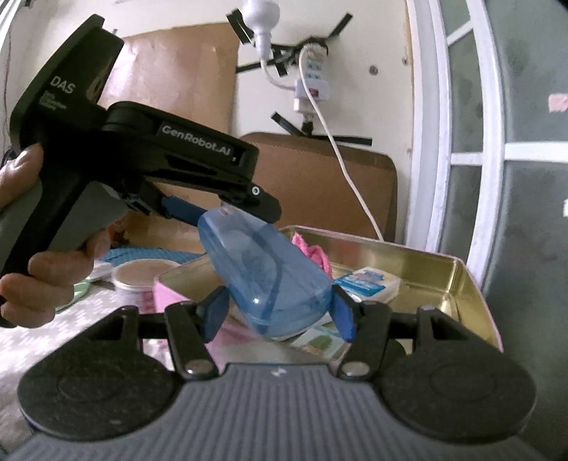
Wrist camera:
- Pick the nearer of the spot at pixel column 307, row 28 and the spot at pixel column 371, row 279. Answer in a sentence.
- The closer one is the spot at pixel column 371, row 279.
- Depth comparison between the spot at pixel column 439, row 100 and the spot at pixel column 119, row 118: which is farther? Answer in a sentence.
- The spot at pixel column 439, row 100 is more distant.
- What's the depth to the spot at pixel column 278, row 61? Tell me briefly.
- Estimated at 47.1 centimeters.
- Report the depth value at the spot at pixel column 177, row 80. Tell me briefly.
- Roughly 47.9 centimeters.
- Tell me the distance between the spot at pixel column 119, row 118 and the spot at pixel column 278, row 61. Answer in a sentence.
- It comes to 48.1 centimeters.
